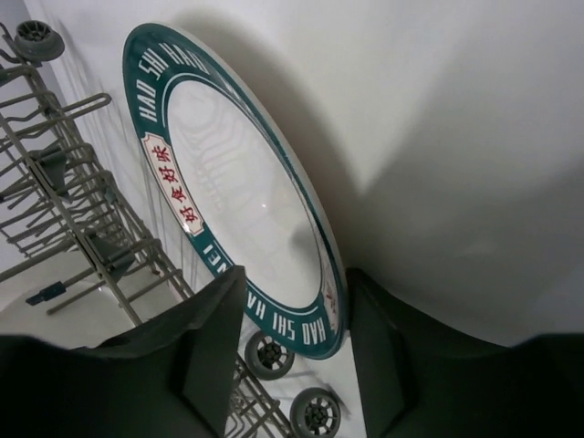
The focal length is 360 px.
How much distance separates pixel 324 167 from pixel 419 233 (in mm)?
40

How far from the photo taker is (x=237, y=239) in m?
0.214

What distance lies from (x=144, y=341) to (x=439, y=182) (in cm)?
7.8

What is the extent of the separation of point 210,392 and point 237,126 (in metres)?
0.105

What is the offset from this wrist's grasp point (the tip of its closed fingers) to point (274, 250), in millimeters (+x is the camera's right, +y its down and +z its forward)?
(-10, -8, 38)

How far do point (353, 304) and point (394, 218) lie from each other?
3.5 centimetres

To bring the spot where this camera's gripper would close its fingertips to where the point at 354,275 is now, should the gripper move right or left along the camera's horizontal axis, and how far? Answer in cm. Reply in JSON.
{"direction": "right", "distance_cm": 2.3}

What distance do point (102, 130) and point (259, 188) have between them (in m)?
0.325

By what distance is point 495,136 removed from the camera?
7.6cm

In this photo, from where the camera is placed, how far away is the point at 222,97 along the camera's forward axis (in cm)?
14.9

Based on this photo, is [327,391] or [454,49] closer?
[454,49]

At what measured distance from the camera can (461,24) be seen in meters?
0.070

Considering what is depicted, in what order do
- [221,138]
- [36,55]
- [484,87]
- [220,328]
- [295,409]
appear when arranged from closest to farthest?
1. [484,87]
2. [220,328]
3. [221,138]
4. [295,409]
5. [36,55]

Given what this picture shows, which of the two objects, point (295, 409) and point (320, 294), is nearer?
point (320, 294)

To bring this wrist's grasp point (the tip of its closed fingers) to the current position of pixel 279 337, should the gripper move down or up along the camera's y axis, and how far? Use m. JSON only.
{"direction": "down", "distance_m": 0.043}

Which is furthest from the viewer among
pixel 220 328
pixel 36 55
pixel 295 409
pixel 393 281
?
pixel 36 55

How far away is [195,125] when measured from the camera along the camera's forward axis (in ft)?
0.586

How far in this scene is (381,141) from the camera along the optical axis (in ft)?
0.329

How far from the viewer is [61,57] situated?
383 mm

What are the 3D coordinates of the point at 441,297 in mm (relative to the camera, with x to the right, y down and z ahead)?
(45, 23, 113)

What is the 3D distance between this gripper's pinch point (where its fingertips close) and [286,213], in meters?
0.029

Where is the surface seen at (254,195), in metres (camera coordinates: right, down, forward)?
(-0.022, -0.013, 0.175)

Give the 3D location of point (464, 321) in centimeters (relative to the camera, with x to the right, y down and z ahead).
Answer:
(5.1, 3.0, 10.9)

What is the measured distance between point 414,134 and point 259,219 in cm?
10.7

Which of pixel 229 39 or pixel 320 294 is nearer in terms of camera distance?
pixel 229 39

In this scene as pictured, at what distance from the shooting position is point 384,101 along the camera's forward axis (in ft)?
0.304

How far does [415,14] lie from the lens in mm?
76
